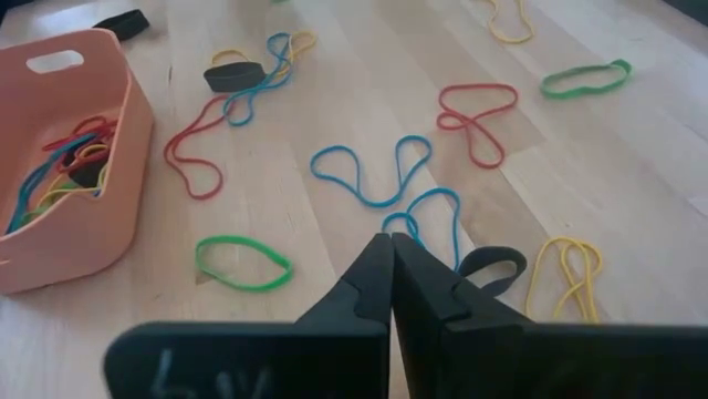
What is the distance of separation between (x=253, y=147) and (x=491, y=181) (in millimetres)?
197

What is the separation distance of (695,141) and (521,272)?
0.17m

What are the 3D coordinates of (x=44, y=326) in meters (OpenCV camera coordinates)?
(-0.214, 0.089, 0.247)

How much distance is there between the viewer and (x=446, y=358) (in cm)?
6.1

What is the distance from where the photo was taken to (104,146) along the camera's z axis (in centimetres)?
31.9

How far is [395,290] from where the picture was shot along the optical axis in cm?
9.2

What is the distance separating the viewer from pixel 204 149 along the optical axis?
31.9cm

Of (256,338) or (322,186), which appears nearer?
(256,338)

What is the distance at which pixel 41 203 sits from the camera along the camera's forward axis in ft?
0.97

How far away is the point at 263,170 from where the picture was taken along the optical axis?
29.7 centimetres

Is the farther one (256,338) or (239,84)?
(239,84)

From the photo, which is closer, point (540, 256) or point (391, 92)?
point (540, 256)

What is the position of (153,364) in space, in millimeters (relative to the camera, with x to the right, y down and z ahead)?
(-19, 16, 34)

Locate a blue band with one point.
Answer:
(379,204)

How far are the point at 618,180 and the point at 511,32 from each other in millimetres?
184

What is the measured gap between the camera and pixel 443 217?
0.25 meters

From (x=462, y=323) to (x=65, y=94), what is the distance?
0.42 metres

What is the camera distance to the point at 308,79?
0.35 meters
